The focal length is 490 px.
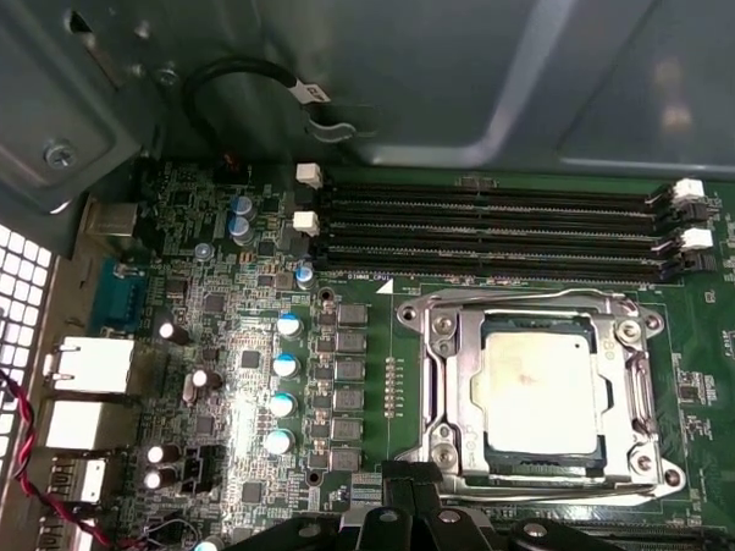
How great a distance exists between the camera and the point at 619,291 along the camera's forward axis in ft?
0.62

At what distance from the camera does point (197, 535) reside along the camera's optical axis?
0.16m

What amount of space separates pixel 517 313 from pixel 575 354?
0.03m

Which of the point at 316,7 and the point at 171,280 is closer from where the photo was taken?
the point at 316,7

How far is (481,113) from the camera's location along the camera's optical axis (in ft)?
0.58

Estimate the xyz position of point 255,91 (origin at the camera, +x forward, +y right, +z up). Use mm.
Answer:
(163, -38, 62)

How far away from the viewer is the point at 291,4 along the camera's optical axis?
0.13m

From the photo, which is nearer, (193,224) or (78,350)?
(78,350)

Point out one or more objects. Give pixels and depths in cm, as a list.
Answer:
- green motherboard (246,314): 18.6 cm

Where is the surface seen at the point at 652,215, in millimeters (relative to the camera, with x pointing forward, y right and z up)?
(193, 115, 24)

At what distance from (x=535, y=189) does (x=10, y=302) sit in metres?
0.19

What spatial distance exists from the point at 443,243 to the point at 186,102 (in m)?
0.10

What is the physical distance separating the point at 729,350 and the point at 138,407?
0.727ft

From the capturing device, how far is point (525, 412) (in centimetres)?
16.8

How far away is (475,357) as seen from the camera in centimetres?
17.4

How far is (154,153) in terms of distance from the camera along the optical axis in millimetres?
162

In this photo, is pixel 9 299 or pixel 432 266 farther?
pixel 432 266

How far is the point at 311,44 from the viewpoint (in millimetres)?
148
